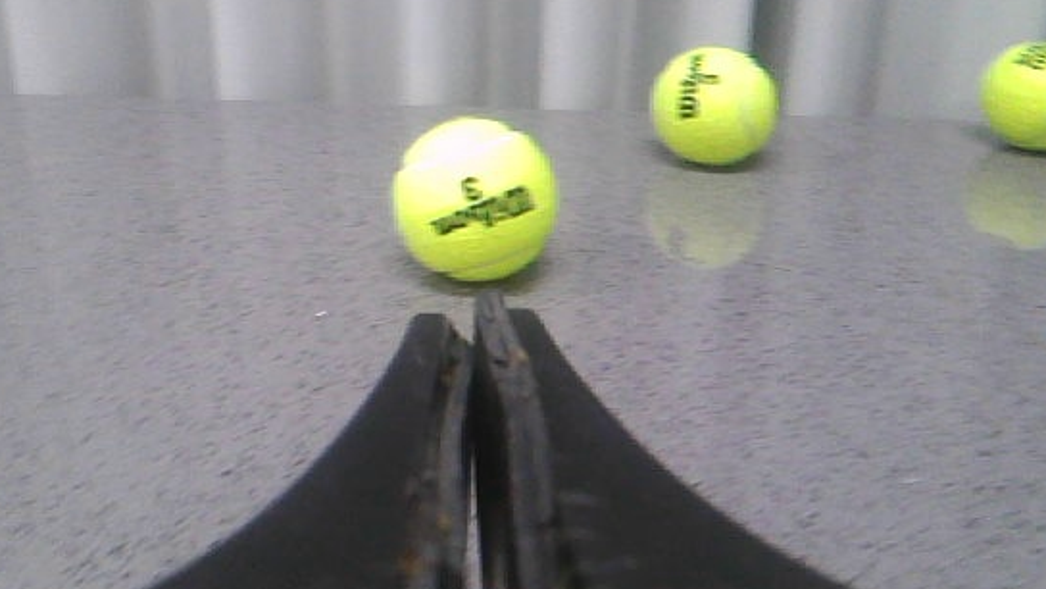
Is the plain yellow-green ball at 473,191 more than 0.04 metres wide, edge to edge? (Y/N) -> Y.
